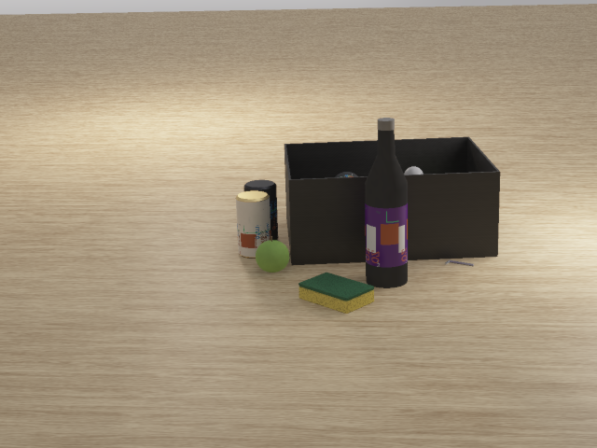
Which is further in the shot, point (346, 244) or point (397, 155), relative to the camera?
point (397, 155)

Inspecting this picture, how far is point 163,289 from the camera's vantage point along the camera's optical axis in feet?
6.30

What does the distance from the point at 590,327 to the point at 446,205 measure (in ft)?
1.34

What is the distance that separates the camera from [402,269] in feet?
6.22

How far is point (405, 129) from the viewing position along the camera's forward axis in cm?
314.3

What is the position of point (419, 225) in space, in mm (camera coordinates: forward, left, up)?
(2013, -231, -3)

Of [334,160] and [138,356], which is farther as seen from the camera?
[334,160]

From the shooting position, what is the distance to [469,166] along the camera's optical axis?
2260mm

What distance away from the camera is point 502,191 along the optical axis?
8.109 ft

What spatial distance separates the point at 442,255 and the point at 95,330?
0.69 metres

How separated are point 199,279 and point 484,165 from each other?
61.6 centimetres

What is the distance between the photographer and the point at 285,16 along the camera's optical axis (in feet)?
19.98

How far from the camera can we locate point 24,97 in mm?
3831

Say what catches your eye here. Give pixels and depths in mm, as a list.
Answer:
- bottle (386, 215): 1854 mm
- sponge (336, 292): 1802 mm

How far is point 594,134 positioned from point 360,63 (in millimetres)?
1523

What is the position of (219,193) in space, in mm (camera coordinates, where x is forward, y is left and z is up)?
(2527, 189, 73)

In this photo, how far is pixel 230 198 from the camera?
2485 mm

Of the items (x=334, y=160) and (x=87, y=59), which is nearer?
(x=334, y=160)
